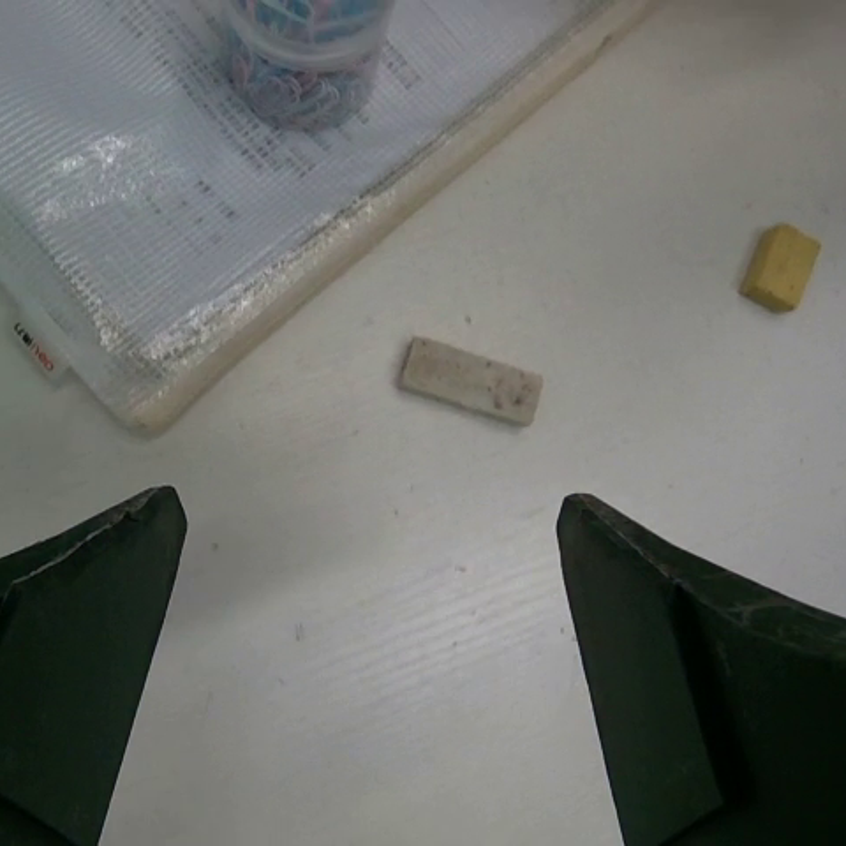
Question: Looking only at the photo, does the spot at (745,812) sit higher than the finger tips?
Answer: no

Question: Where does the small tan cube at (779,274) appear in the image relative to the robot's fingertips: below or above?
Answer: above

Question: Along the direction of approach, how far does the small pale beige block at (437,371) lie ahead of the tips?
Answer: 10.5cm

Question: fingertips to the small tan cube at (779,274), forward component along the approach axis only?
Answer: 15.7cm

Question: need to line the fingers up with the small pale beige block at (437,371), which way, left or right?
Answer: right

